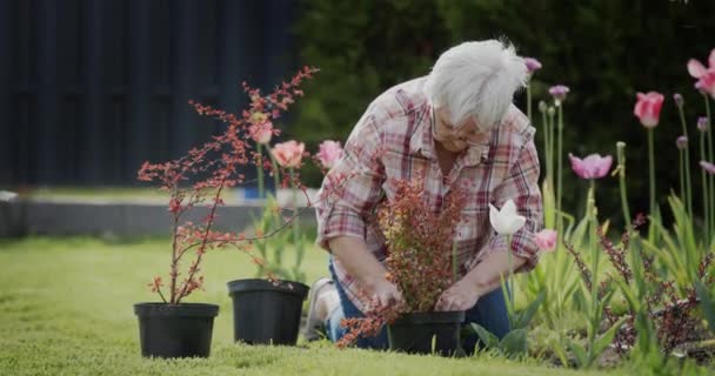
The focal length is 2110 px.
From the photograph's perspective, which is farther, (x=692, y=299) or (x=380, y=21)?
(x=380, y=21)

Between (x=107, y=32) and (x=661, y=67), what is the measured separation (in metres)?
6.48

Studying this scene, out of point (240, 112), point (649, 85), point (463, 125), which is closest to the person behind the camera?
point (463, 125)

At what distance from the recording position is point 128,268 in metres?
12.1

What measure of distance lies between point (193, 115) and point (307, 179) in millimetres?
2733

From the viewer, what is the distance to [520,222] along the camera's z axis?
5.88m

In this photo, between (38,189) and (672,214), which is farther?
(38,189)

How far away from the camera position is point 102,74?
1834cm

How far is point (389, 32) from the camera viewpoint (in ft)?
50.9

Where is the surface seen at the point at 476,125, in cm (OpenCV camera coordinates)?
(35, -18, 620)

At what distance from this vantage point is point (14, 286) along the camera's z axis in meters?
10.7

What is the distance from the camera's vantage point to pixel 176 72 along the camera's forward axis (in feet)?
59.7

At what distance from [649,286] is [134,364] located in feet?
6.50

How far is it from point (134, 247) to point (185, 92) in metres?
3.97

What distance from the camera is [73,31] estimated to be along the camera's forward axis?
1857 cm

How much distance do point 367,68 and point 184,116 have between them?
319 cm

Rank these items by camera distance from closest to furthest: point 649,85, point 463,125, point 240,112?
point 463,125, point 649,85, point 240,112

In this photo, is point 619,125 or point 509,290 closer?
point 509,290

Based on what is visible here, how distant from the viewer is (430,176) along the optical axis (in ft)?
22.7

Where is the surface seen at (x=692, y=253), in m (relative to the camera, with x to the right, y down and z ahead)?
(1.22, 0.24, 7.70)

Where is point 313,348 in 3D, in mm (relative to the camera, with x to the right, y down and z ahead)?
(-146, 530, 6967)

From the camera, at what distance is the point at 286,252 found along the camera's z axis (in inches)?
534

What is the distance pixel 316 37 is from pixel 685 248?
8.29 metres
